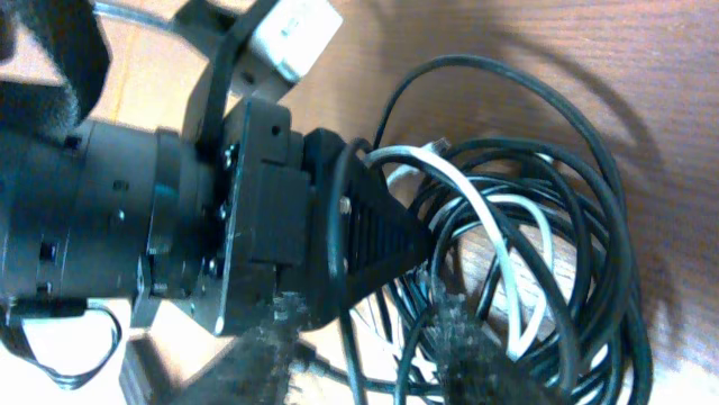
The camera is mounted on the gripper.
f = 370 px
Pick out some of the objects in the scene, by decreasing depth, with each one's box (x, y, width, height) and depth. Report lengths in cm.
- black cable: [475, 243, 36, 78], 15.8 cm
- black cable: [624, 299, 29, 106], 11.5 cm
- black cable: [327, 138, 44, 267], 10.9 cm

